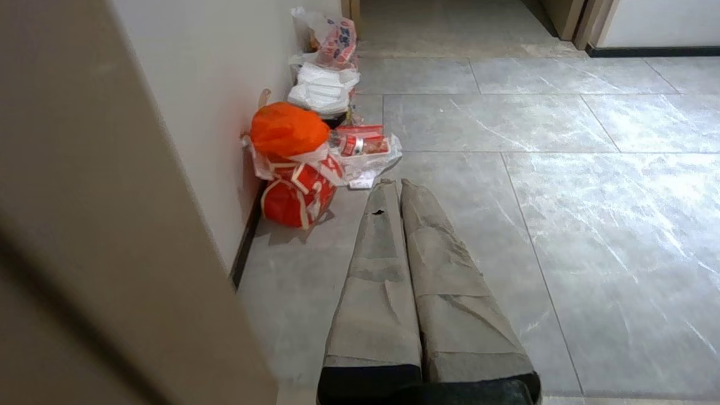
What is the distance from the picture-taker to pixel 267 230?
1130 millimetres

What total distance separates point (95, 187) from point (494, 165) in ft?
4.01

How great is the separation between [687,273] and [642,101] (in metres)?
0.91

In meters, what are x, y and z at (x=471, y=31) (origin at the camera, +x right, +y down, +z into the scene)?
(0.610, -0.936, 2.195)

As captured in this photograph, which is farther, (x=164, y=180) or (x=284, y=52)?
(x=284, y=52)

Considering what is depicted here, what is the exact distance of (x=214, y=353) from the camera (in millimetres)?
460

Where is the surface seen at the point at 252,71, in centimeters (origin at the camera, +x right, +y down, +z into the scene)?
(-30.2, -36.7, 113.3)

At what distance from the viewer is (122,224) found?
29.8cm

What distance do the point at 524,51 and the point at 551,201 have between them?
1.11 m

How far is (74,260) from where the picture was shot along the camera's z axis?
0.24 meters

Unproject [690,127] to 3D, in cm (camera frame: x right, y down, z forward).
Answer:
(120.9, -27.4, 144.6)

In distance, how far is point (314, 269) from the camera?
102.2 cm

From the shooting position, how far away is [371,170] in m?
1.29

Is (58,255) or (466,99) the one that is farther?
(466,99)

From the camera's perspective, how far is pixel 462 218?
1.14 m

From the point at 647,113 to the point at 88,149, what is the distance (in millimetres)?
1825

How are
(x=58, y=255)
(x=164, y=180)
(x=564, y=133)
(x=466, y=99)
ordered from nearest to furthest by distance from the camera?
(x=58, y=255) → (x=164, y=180) → (x=564, y=133) → (x=466, y=99)

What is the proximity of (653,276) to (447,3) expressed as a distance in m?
2.14

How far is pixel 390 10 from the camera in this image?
2.49m

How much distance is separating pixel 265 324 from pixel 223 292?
1.409ft

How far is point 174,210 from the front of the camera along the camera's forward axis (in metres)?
0.39

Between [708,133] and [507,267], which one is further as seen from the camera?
[708,133]

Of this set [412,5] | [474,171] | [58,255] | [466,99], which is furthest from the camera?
[412,5]
